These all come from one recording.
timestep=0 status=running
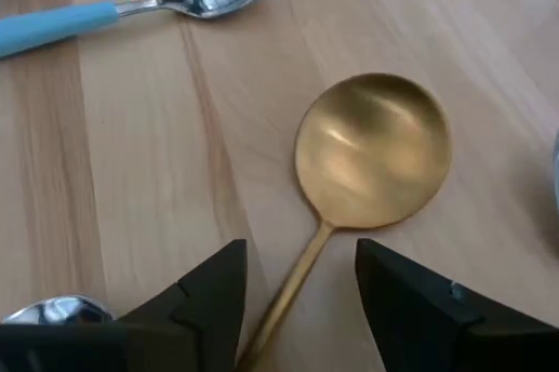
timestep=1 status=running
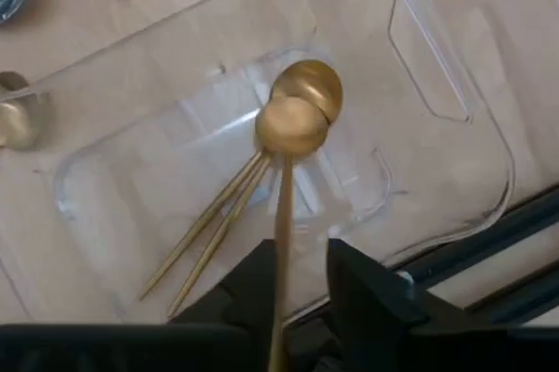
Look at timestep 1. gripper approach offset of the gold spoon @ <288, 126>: 14.3 cm.
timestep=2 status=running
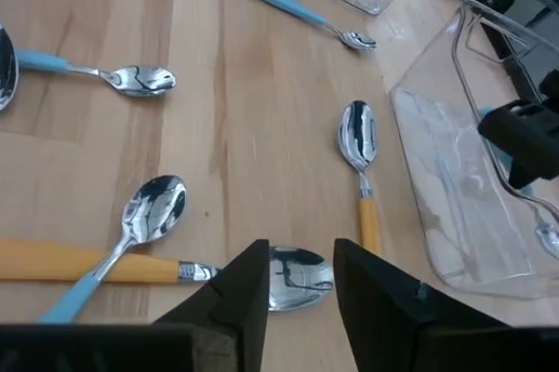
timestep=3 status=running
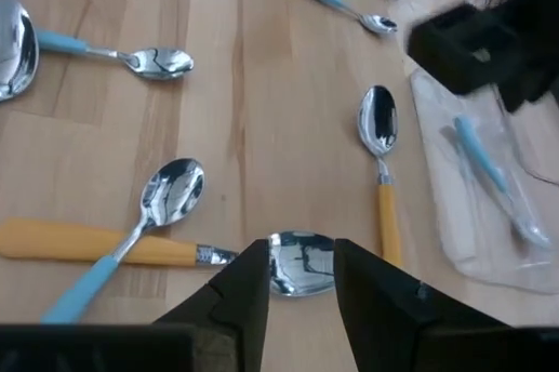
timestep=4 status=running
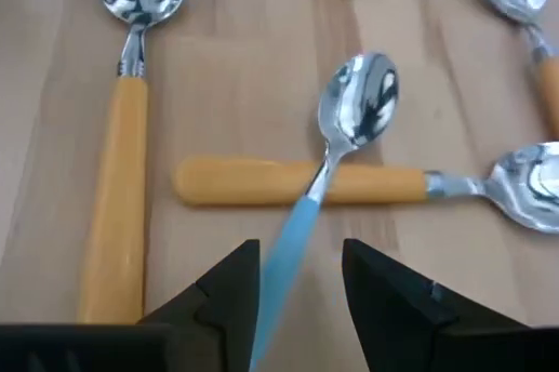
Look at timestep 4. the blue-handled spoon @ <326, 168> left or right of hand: Right.
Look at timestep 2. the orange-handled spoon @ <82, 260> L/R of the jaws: Left.
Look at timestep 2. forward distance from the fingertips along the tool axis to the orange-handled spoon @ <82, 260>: 5.8 cm.
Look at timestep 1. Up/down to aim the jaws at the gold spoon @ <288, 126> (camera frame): Up.
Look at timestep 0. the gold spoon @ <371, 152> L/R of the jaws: Right.
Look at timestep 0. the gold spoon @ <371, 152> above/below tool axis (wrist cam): Up by 2.5 cm.
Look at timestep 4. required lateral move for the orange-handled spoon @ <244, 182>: Left.
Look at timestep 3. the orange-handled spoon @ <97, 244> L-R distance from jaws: Left by 9.8 cm.
